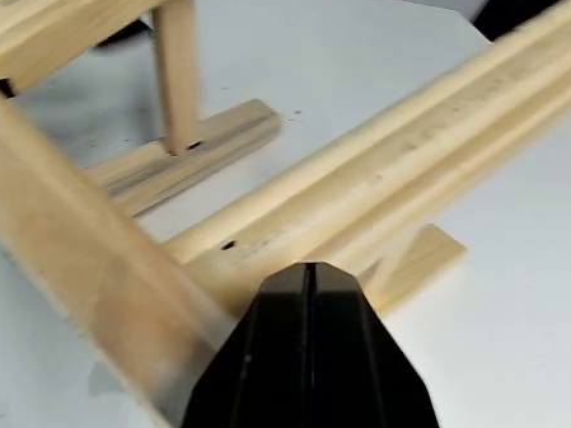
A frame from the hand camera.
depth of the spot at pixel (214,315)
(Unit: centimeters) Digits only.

10.5

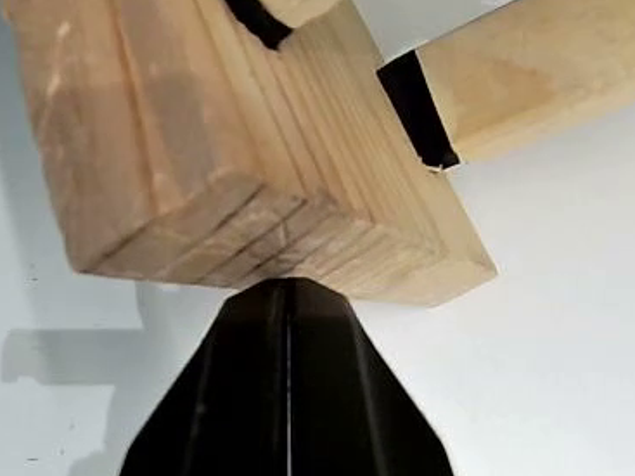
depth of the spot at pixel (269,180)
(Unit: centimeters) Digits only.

6.7

